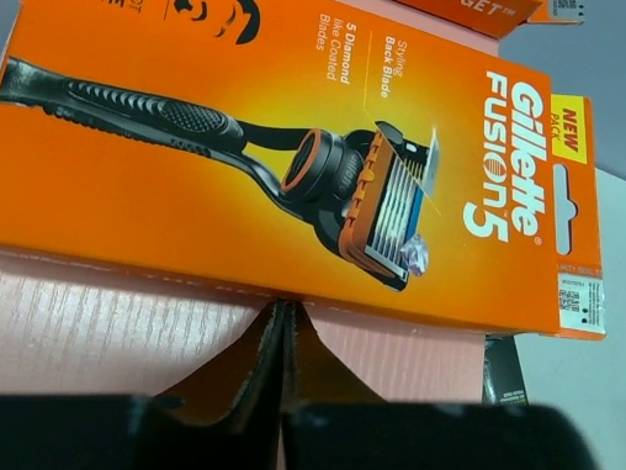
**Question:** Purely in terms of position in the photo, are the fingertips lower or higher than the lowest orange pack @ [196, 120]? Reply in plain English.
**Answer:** In the photo, the fingertips appear lower than the lowest orange pack @ [196, 120].

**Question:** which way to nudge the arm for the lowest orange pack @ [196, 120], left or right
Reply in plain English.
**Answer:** Easy: left.

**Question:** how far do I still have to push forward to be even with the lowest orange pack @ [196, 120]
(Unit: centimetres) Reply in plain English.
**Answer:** 3.2 centimeters forward.

